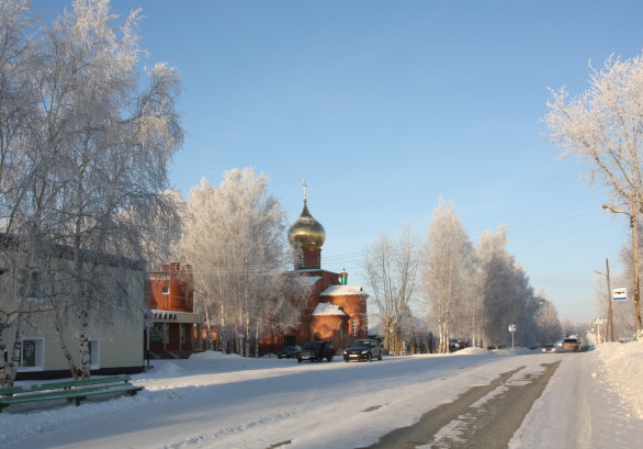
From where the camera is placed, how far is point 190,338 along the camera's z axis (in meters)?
48.1

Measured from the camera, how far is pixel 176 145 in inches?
797

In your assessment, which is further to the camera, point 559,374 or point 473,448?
point 559,374

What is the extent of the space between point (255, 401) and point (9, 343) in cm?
1465

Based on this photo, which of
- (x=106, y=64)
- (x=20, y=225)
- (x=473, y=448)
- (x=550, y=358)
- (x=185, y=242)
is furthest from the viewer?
(x=185, y=242)

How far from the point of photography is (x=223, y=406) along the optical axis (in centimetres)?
1389

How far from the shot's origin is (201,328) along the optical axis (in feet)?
161

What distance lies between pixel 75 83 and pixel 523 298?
6953 centimetres

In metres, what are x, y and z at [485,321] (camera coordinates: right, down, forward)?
(17.68, 10.41, 63.80)

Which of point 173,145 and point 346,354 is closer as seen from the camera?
point 173,145

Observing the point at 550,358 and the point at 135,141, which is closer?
the point at 135,141

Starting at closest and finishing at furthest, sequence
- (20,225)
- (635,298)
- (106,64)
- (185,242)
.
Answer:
(20,225) < (106,64) < (635,298) < (185,242)

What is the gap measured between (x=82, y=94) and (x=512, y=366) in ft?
70.0

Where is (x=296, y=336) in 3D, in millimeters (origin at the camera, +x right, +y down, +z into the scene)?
(-2500, 11378, 60500)

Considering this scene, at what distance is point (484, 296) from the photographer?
206ft

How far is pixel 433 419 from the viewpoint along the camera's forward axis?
36.6ft

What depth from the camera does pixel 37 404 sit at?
1332cm

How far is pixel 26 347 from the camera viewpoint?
26.0 metres

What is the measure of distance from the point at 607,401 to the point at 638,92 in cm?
2396

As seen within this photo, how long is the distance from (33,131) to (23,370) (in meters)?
13.8

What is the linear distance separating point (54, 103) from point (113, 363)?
16114 millimetres

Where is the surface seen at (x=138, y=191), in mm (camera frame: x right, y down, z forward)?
(-5557, -1000, 18212)

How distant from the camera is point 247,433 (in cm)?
1010
